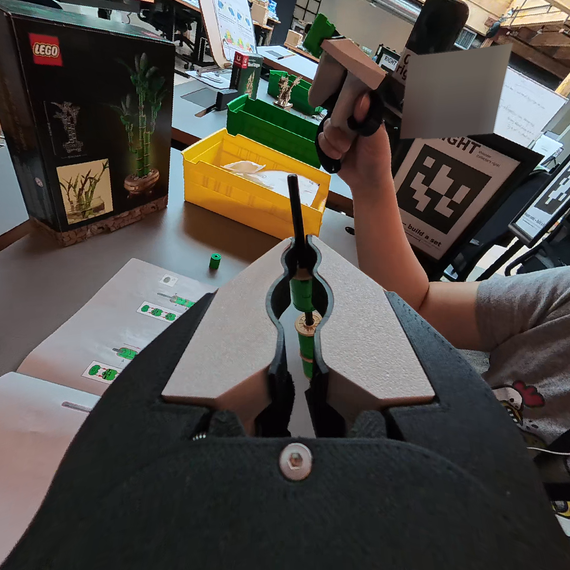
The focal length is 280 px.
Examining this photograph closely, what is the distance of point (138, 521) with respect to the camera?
0.158ft

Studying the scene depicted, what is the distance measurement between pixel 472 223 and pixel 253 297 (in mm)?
667

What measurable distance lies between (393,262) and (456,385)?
36.0cm

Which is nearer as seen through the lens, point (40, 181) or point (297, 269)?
point (297, 269)

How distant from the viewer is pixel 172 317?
39.6cm

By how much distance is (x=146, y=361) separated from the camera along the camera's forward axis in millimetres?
78

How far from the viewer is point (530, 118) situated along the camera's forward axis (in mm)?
2915

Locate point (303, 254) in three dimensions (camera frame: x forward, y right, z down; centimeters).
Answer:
(12.6, 0.9, -1.4)

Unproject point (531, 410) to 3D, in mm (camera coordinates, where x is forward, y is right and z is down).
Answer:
(324, 291, 146)

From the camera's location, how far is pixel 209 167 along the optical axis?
0.51 m

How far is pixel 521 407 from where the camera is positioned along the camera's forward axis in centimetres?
33.4

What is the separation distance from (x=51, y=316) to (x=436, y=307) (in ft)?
1.66

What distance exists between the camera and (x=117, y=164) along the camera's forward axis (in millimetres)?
408

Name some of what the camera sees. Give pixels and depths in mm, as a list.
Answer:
- desk (193, 248): 500 mm
- yellow bin (251, 197): 539 mm

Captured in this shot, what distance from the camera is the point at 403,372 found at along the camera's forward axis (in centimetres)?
6.9

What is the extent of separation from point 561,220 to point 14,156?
2.22 metres

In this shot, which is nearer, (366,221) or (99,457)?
(99,457)
